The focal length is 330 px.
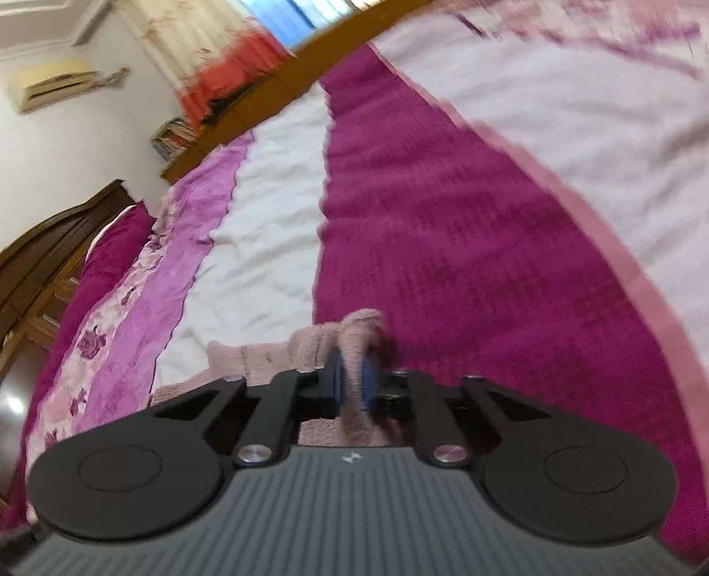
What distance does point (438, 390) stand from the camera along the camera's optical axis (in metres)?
0.083

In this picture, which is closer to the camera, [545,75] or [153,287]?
[545,75]

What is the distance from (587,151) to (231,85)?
2.520m

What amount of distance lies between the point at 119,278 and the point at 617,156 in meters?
1.362

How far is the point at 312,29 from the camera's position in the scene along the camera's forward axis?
215.8 centimetres

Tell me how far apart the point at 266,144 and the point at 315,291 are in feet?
2.335

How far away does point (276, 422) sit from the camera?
6.6cm

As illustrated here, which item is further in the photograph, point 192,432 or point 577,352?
point 577,352

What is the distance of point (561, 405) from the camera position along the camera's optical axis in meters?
0.098

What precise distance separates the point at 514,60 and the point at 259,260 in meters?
0.423

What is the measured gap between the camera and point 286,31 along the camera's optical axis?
2133 millimetres

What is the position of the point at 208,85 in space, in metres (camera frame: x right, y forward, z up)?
(-1.088, 2.002, 1.420)

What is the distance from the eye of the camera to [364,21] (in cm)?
172.5

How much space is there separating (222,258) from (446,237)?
39.0 centimetres

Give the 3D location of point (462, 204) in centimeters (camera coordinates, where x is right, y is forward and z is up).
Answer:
(7.3, 20.9, 4.7)

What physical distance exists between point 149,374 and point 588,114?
22.37 inches

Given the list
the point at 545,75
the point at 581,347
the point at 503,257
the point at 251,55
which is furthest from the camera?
the point at 251,55

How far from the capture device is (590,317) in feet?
0.362

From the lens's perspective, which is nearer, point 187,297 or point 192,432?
point 192,432

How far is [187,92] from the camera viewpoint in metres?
2.069

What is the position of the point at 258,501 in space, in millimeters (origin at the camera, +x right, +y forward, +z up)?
(-15, 42, -36)

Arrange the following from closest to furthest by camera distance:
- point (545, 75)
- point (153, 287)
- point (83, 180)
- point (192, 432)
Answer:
point (192, 432) → point (545, 75) → point (153, 287) → point (83, 180)

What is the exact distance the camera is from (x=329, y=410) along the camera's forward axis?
0.089 m
